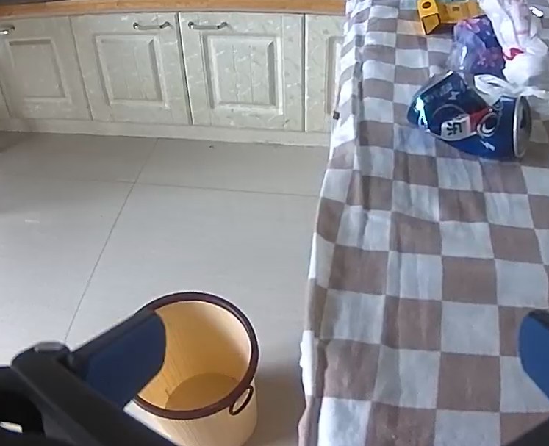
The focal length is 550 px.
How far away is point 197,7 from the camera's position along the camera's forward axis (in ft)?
4.403

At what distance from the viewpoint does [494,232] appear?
0.384 m

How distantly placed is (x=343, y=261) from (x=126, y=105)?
141.3 centimetres

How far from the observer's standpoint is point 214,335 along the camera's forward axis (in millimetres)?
1020

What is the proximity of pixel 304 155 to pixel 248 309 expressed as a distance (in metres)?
0.565

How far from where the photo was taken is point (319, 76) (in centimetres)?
145.4

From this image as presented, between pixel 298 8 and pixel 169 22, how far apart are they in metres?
0.363

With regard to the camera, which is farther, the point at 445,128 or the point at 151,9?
the point at 151,9

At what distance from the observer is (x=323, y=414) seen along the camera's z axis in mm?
301

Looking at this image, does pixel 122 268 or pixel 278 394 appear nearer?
pixel 278 394

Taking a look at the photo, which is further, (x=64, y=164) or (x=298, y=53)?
(x=64, y=164)

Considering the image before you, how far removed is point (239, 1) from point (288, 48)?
0.625 ft

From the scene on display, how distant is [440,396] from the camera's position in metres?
0.296

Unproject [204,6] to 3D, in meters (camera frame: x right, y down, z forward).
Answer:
(-0.191, -0.550, 1.331)

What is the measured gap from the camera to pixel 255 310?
4.077 feet

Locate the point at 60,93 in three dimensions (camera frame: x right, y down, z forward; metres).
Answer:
(-0.699, -0.400, 1.641)

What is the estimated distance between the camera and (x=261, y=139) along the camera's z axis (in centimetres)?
165.0
